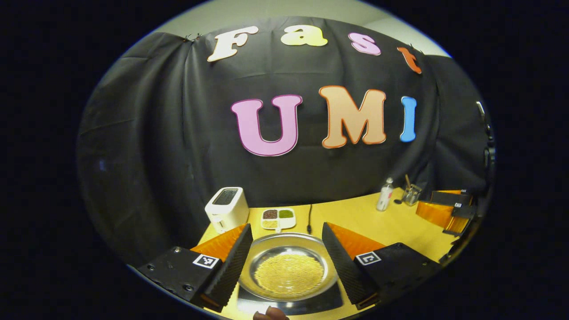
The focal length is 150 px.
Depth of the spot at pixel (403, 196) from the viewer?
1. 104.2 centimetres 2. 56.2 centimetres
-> 2
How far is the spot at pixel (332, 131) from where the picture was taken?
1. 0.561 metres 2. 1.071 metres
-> 1
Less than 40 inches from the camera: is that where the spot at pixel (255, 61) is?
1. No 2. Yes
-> 2
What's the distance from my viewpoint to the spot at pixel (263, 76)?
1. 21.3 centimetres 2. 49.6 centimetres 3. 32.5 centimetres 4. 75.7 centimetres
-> 2
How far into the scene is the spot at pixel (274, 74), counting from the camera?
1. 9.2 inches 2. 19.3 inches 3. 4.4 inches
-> 2
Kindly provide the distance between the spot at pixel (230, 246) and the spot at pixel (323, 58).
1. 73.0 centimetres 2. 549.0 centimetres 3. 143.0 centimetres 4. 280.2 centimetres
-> 1
